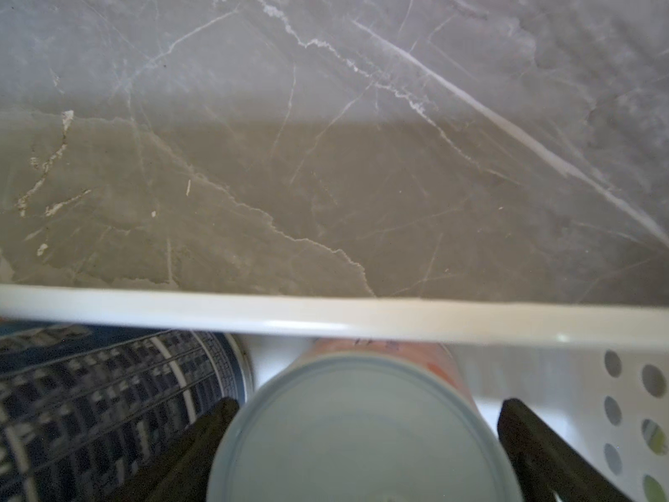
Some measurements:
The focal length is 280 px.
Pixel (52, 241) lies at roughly 16.7 cm from the camera.
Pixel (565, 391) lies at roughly 10.6 cm from the camera.
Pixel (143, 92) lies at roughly 16.1 cm from the camera.
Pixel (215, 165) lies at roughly 14.9 cm from the camera.
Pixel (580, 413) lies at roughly 10.4 cm from the camera.
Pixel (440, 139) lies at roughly 12.5 cm from the camera.
